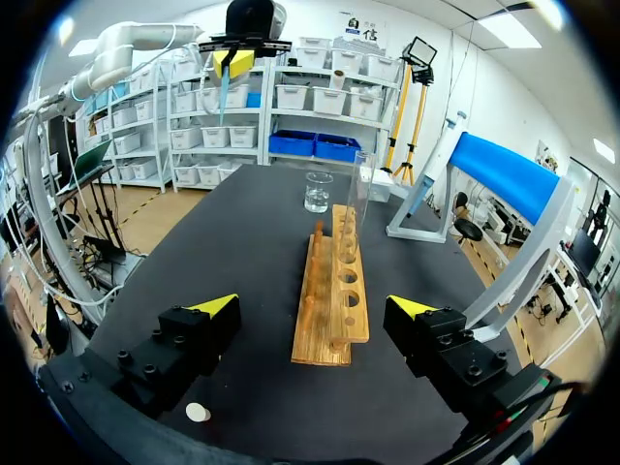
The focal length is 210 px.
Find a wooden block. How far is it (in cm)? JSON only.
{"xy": [350, 309], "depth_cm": 17.8}
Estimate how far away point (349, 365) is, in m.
0.20
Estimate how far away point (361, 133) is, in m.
2.16
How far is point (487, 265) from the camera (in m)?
1.59
